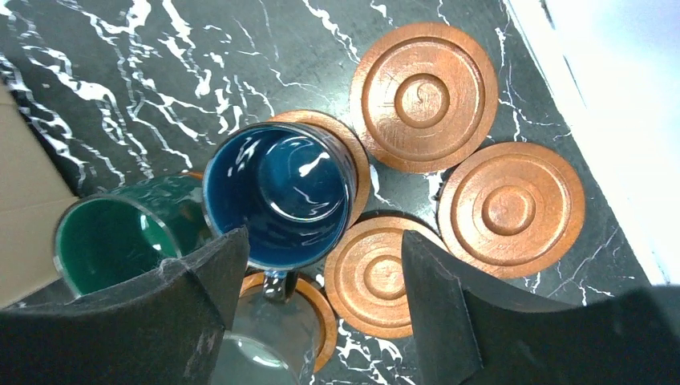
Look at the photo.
required lateral move for the dark teal cup at (133, 226) = left
fingertip plane to the dark teal cup at (133, 226) (mm) = 84
